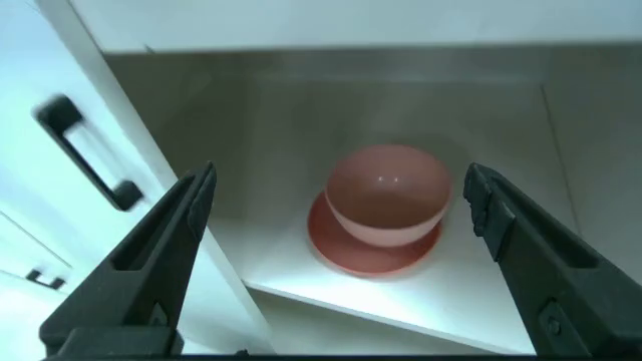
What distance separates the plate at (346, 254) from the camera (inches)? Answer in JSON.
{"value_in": 14.7}

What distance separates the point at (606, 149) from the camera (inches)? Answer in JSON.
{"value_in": 14.2}

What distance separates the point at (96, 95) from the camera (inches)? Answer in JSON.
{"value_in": 8.1}

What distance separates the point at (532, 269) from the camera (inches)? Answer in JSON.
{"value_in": 3.4}

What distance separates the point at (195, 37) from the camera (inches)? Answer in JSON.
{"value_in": 6.8}

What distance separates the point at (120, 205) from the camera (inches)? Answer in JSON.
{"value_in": 10.5}

